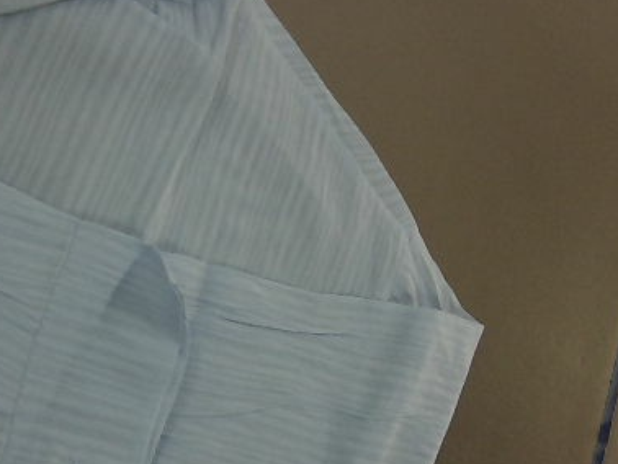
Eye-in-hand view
From the viewpoint of this photo, the spot at (107, 115) is 10.8 in away.
Taking depth into account, the spot at (31, 216) and the spot at (107, 115) are 1.9 in apart.
From where the picture was taken, the spot at (523, 93) is about 17.1 in away.
Between the spot at (332, 409) and the spot at (602, 18), the distance is 12.1 in.
